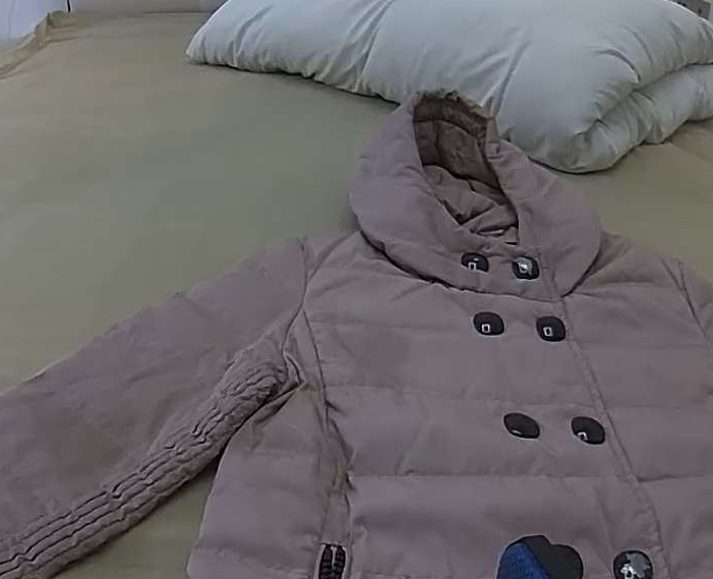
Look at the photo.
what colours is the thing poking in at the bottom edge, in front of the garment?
Blue and black
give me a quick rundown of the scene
A dusty-pink quilted jacket with dark buttons is laid out on a bed with a plain yellowish-green sheet. Puffy white bedding sits behind its collar, and a blue and black object pokes in at the bottom edge.
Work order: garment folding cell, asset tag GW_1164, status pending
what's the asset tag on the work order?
GW_1164
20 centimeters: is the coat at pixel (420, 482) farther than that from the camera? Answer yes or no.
Yes.
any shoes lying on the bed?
No, there are no shoes in view.
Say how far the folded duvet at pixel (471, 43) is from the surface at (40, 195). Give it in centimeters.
Around 61.9 centimeters.
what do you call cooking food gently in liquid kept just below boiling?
Simmering
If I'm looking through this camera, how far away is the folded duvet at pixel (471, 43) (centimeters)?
About 85.3 centimeters.
